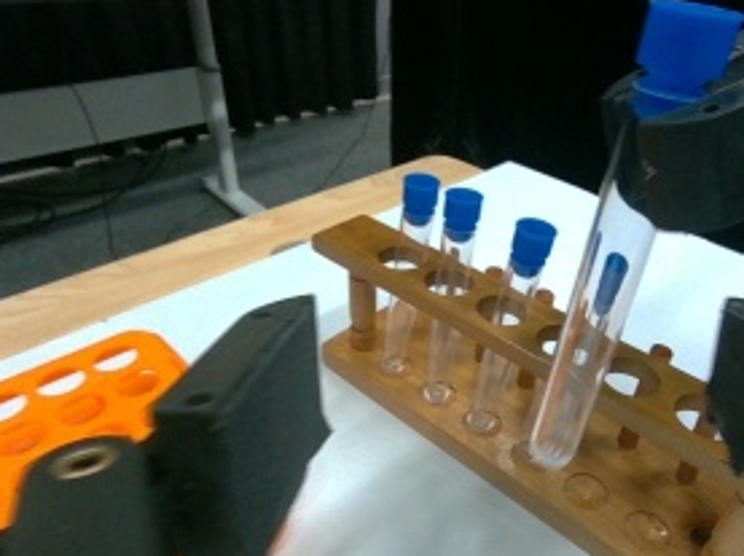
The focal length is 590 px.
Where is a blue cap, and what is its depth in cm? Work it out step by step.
Position in the image: (688, 36)
Edges: (638, 51), (721, 72)
Span in the image = √((721 − 638)² + (72 − 51)²) = 86 px
Physical span ≈ 1.5 cm
Distance = focal length × physical span / span in the image = 590 × 1.5 / 86 = 10.3 cm
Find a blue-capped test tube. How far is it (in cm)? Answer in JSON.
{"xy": [535, 235], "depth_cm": 22.4}
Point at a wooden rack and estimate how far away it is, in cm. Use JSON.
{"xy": [648, 500], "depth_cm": 26.1}
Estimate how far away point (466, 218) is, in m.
0.24
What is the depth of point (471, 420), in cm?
28.9
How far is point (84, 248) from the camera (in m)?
1.56
